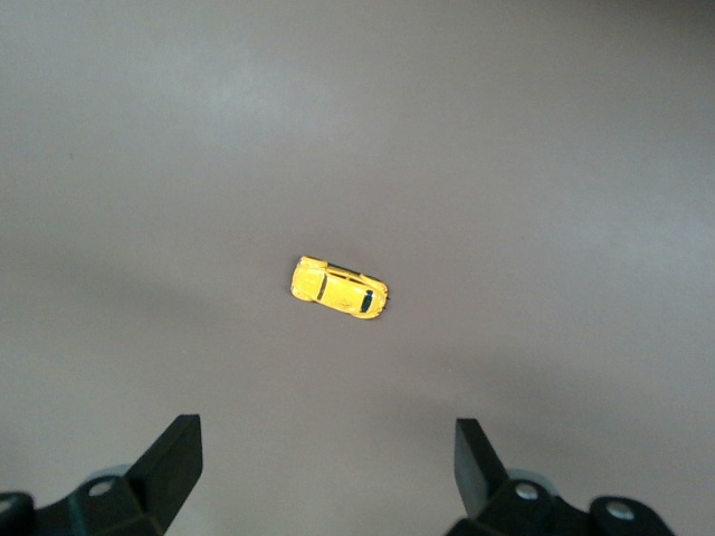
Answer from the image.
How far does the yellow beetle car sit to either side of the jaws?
6 millimeters right
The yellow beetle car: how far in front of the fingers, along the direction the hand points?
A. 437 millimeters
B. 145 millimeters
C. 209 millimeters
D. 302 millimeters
D. 302 millimeters
